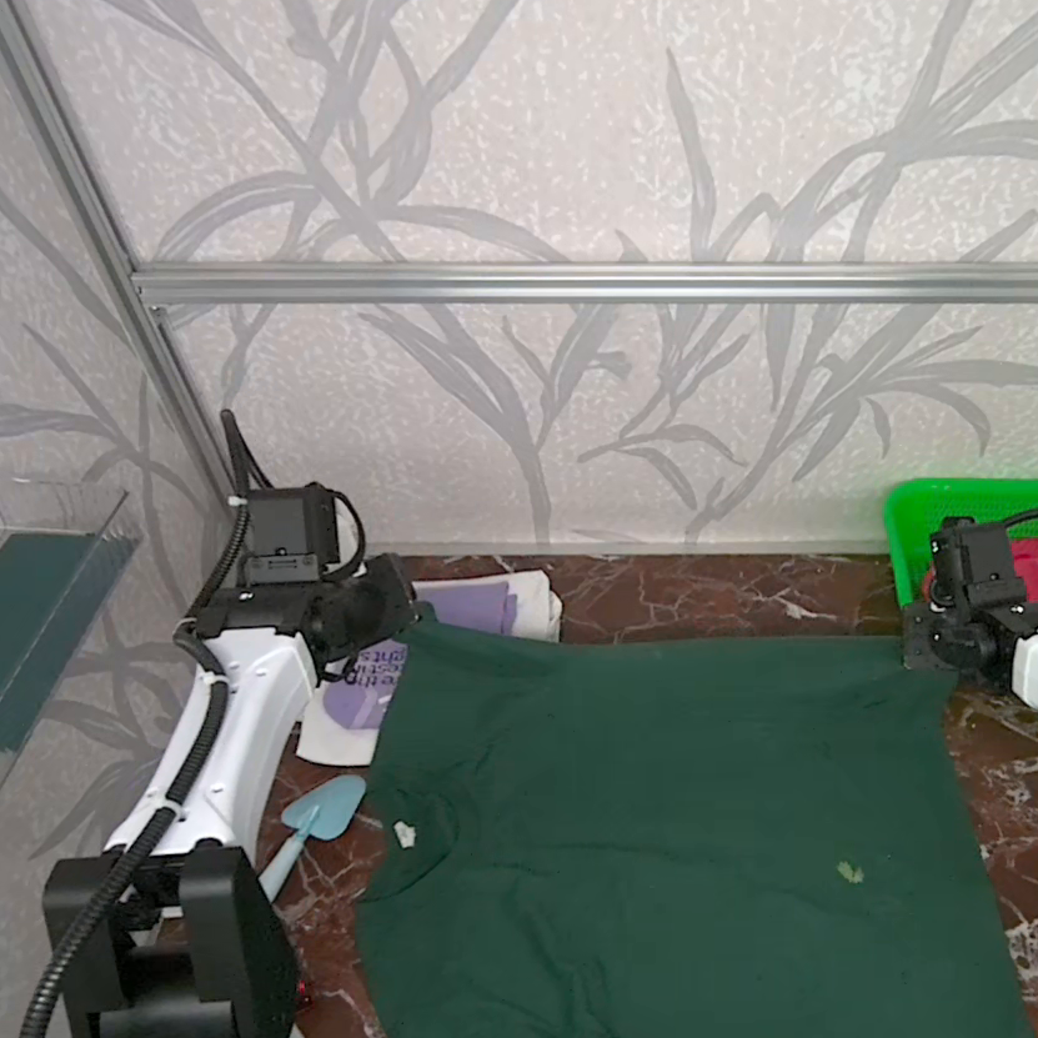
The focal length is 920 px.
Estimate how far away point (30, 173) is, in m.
0.842
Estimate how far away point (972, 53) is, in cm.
83.2
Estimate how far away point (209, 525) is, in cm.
117.7
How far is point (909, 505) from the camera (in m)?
1.192
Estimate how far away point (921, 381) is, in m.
1.097
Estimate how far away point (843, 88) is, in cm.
85.4
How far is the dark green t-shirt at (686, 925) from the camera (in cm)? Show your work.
Endpoints: (381, 1006), (990, 844)
True span ~ 63.0 cm
Span in pixels = sqrt((990 - 381)**2 + (1006 - 844)**2) = 630 px
Depth = focal length * true span / span in pixels = 920 * 63.0 / 630 = 92.0 cm
